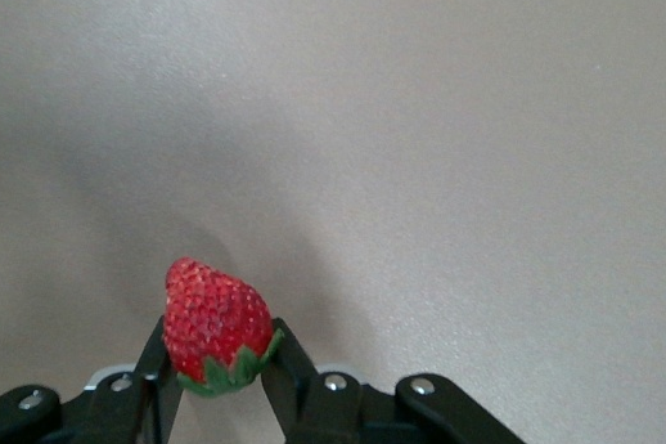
Input: Before I do anything, I need to know how wide the strawberry at pixel column 220, row 337 is.
A. 3.0 cm
B. 1.8 cm
Output: A. 3.0 cm
